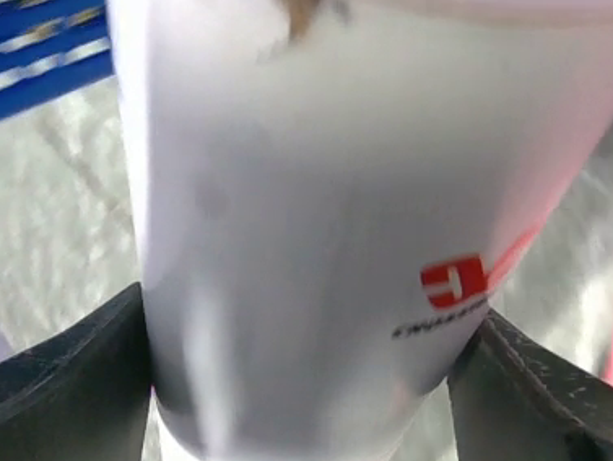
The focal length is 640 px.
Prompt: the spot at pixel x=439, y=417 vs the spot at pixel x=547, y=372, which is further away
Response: the spot at pixel x=439, y=417

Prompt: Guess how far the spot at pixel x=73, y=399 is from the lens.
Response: about 9 centimeters

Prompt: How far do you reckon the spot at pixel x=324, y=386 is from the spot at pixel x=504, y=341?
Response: about 3 centimeters

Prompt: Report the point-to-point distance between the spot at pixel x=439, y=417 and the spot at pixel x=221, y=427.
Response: about 16 centimeters

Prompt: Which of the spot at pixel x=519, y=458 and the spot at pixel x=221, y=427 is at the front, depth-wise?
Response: the spot at pixel x=519, y=458

